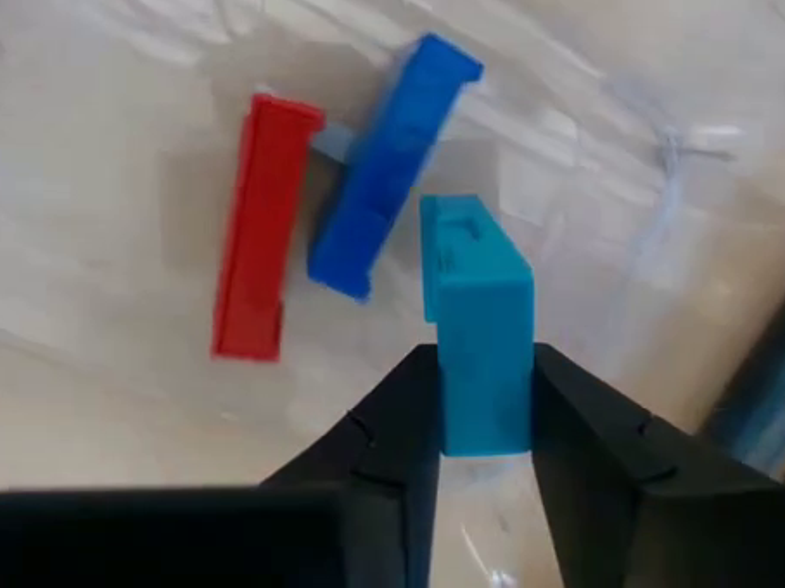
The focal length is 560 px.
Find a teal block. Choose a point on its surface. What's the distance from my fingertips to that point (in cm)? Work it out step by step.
Where the fingertips would meet: pixel (489, 370), depth ≈ 10.9 cm
Teal block: pixel (476, 313), depth ≈ 9.1 cm
Forward = object depth − fingertip depth = 9.1 − 10.9 = -1.8 cm
Right of the fingertips ≈ -0.4 cm
Down from the fingertips ≈ -1.2 cm
Total distance = √(forward² + right² + down²) = √((-1.8)² + (-0.4)² + (-1.2)²) = 2.2 cm
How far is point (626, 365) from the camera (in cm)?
20.2
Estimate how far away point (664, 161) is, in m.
0.182
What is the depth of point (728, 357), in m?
0.210
